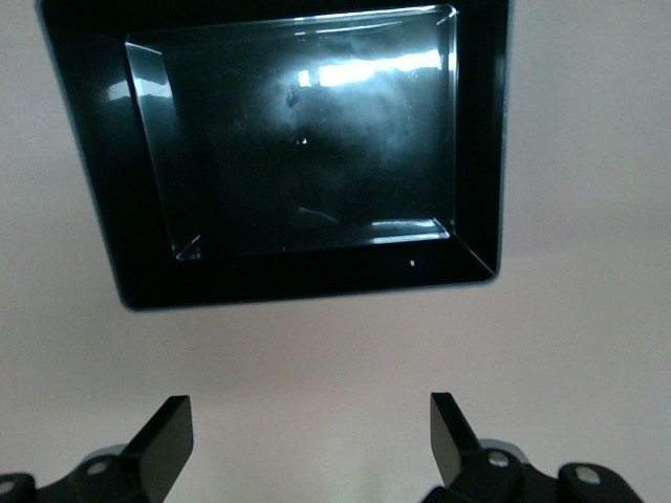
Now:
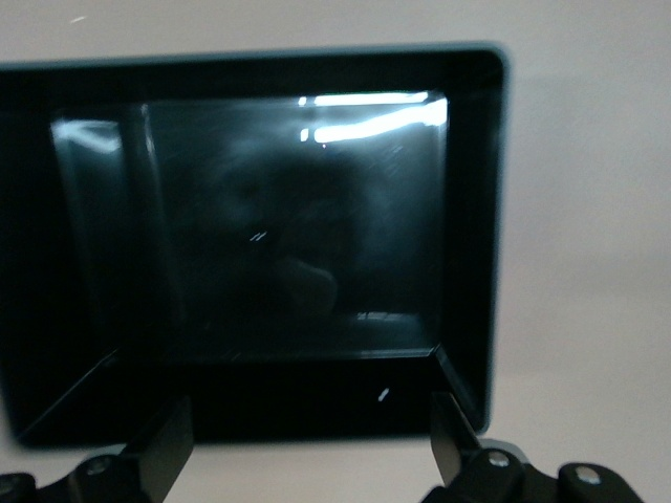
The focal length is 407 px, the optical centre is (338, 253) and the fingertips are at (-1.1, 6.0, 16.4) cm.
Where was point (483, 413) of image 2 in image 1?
[495, 267]
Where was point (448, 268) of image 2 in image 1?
[461, 161]
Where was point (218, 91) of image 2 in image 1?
[261, 12]
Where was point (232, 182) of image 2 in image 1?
[275, 95]
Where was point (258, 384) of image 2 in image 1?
[307, 263]
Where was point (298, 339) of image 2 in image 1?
[336, 230]
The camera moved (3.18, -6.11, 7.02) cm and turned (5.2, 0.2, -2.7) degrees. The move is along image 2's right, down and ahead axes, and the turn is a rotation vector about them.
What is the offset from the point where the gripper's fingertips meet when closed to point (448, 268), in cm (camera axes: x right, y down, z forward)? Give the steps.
Same point in image 1: (461, 161)
Lens distortion: small
Corrected for the turn = (461, 161) rotated by (-5.2, -0.2, 2.7) degrees = (461, 205)
Parallax in y = 205 - 268 = -63 px
Pixels from centre = 205 - 253 = -48 px
Depth = (focal length * move down - pixels from centre * move ahead) / parallax = (407 * (-6.11) - (-48) * 7.02) / (-63) = (-2486.77 - (-336.96)) / (-63) = -2149.81 / (-63) = 34.1 cm
Right of the camera = (x - centre x) * depth / focal length = (448 - 338) * 34.1 / 407 = 9.2 cm
Down from the camera = (y - centre y) * depth / focal length = (268 - 253) * 34.1 / 407 = 1.3 cm
From the fingertips = (right, down, depth) - fingertips = (9.2, 1.3, 34.1) - (-1.1, 6.0, 16.4) = (10.3, -4.7, 17.7) cm
Between the fingers? no
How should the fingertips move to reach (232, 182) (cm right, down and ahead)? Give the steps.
Same point in image 1: (275, 95)
Lens distortion: small
Corrected for the turn = (275, 95) rotated by (-5.2, -0.2, 2.7) degrees = (282, 133)
Parallax in x = 282 - 232 = 50 px
Pixels from centre = 282 - 338 = -56 px
Depth = (focal length * move right - pixels from centre * move ahead) / parallax = (407 * 3.18 - (-56) * 7.02) / 50 = (1294.26 - (-393.12)) / 50 = 1687.38 / 50 = 33.7 cm
Right of the camera = (x - centre x) * depth / focal length = (232 - 338) * 33.7 / 407 = -8.8 cm
Down from the camera = (y - centre y) * depth / focal length = (182 - 253) * 33.7 / 407 = -5.9 cm
From the fingertips = (right, down, depth) - fingertips = (-8.8, -5.9, 33.7) - (-1.1, 6.0, 16.4) = (-7.7, -11.9, 17.3) cm
Between the fingers? no
